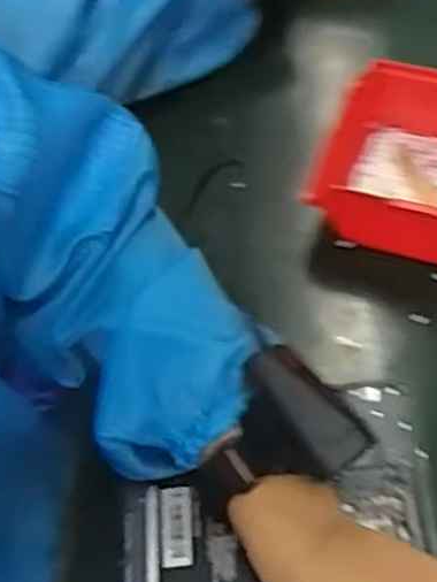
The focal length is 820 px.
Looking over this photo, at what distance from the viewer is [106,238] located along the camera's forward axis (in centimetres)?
42.3

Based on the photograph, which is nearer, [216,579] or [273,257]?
[216,579]

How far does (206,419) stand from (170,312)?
0.188 feet

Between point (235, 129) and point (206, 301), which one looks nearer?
point (206, 301)

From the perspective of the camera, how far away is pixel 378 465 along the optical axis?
0.457 metres

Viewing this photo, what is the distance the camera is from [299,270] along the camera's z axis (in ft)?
1.875

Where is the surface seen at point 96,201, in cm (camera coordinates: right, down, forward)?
(-6.3, -4.6, 42.9)

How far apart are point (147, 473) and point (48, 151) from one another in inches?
6.97

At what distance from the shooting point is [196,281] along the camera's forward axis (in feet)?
1.462

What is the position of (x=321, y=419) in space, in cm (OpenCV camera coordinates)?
(4.9, 6.1, 38.9)

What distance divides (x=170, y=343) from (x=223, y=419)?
0.156ft

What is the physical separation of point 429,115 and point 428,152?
2.7 cm

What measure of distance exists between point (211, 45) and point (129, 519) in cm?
37.6

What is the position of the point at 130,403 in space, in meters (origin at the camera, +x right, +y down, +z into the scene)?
(-0.043, 0.055, 0.409)

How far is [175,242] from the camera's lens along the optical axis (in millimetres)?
460

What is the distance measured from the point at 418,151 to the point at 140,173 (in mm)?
249

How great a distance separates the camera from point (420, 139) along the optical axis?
59.9 cm

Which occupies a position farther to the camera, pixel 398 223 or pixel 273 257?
pixel 273 257

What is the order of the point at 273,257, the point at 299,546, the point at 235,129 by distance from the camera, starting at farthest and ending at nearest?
the point at 235,129 > the point at 273,257 > the point at 299,546

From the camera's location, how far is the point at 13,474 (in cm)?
43.1

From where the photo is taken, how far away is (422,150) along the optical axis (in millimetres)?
596

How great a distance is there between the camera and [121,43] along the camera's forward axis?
0.615 metres

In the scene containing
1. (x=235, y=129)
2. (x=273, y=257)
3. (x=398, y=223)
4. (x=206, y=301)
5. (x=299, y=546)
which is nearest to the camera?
(x=299, y=546)
